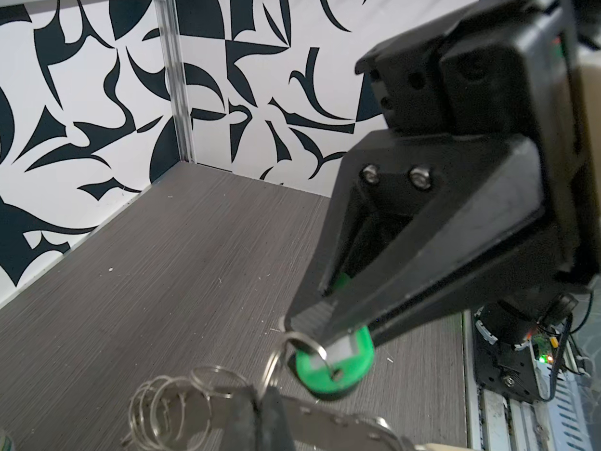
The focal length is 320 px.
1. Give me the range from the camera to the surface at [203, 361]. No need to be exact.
46 centimeters.
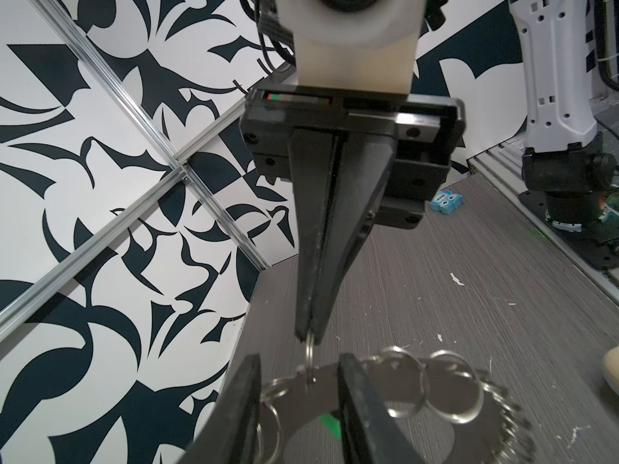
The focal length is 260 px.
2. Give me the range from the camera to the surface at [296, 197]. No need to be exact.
10 centimeters.
